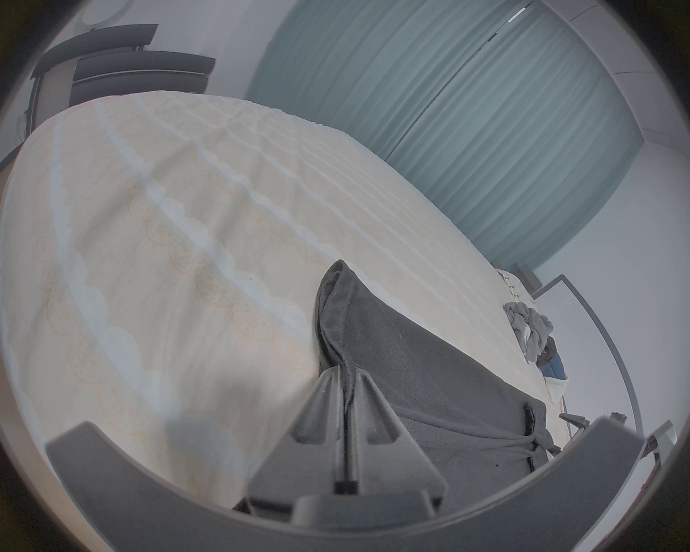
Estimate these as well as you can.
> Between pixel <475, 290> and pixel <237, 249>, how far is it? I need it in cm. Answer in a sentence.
Measured point to point, pixel <237, 249> and pixel <475, 290> are 49.8 cm apart.
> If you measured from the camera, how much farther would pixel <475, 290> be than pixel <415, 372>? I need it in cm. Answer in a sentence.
The extra depth of pixel <475, 290> over pixel <415, 372> is 27.4 cm.
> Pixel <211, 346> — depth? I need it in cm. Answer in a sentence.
Seen from the camera, pixel <211, 346> lies at a depth of 7.4 cm.
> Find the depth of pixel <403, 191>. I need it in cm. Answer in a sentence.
The range from the camera to pixel <403, 191> is 65.4 cm.
